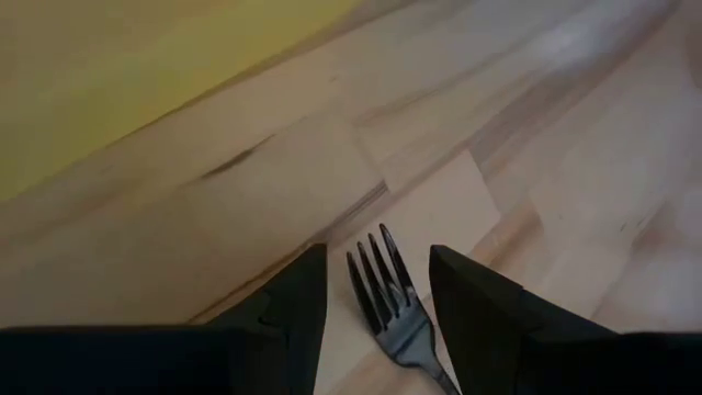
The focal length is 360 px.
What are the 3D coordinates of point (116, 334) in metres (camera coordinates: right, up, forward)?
(-0.023, -0.013, 0.035)

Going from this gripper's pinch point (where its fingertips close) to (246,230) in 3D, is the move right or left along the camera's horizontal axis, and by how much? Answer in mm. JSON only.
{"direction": "left", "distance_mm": 47}

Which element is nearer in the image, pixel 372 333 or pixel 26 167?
pixel 26 167

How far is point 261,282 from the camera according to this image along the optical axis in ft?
0.409

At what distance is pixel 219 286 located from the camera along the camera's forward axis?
0.118 meters

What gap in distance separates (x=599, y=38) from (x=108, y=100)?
0.290m

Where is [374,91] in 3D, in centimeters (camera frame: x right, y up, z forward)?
(0.9, 4.6, 15.1)

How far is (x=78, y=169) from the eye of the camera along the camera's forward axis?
0.329 ft

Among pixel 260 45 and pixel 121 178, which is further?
pixel 260 45

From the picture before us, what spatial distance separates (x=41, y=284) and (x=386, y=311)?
0.114 meters

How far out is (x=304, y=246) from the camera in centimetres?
13.3

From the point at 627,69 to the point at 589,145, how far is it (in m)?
0.082

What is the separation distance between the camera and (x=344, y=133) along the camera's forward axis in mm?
143

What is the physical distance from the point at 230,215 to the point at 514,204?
5.81 inches

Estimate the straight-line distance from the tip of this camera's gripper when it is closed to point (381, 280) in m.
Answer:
0.041

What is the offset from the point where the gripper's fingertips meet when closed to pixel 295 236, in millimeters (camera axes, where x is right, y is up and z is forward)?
(-31, 6, 22)

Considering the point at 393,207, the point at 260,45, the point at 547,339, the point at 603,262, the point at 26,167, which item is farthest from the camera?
the point at 603,262

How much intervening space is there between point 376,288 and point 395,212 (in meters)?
0.033

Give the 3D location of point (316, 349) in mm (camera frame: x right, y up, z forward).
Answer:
(-9, -36, 86)

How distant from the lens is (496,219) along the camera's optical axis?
7.25 inches

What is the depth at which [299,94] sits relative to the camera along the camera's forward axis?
0.441 ft

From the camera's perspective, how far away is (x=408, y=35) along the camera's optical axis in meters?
0.161

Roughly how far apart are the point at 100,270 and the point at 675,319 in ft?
1.230

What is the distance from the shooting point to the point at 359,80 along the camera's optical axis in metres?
0.147

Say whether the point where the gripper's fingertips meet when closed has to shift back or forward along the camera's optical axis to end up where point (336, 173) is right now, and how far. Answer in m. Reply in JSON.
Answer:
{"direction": "forward", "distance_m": 0.031}

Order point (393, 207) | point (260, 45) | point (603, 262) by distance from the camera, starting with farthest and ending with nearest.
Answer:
point (603, 262), point (393, 207), point (260, 45)
